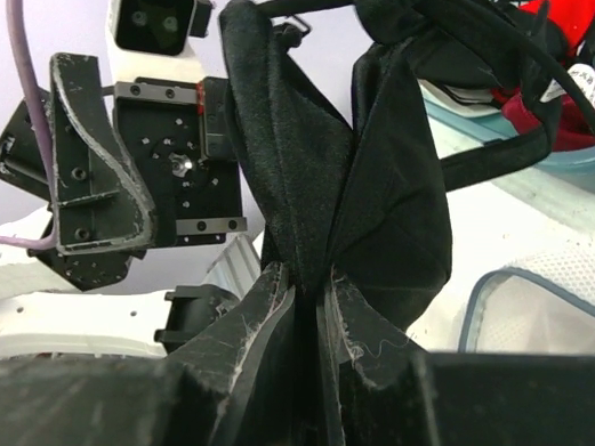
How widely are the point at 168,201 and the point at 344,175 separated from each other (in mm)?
168

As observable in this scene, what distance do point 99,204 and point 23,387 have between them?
0.736ft

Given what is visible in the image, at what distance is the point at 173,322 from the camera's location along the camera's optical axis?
509mm

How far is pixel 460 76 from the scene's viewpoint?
48.5cm

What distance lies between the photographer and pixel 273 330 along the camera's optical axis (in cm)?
8.6

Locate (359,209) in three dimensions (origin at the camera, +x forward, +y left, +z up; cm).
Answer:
(13.4, -1.7, 0.4)

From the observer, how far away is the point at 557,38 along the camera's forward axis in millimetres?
457

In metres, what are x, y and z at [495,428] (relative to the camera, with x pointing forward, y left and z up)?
(0.031, -0.012, -0.013)

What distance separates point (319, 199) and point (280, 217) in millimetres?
11

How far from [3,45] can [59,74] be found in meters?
0.463

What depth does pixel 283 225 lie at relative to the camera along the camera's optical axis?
0.418ft

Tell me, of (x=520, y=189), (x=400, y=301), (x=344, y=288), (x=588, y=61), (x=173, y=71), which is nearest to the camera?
(x=344, y=288)

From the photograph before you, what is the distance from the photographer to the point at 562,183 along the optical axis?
0.443m

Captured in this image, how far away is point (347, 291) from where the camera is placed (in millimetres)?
116

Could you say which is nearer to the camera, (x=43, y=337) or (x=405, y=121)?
(x=405, y=121)

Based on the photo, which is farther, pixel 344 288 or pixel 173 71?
pixel 173 71

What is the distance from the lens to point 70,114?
0.769ft

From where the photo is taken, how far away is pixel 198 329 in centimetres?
50.0

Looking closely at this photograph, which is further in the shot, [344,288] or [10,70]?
[10,70]

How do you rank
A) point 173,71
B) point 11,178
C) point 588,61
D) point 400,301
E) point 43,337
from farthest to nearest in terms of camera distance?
point 43,337
point 588,61
point 11,178
point 173,71
point 400,301

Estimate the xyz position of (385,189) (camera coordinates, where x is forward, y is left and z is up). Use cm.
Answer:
(13.8, -2.5, 0.9)

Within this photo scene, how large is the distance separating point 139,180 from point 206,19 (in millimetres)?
144

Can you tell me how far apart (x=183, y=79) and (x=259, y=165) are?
0.650ft
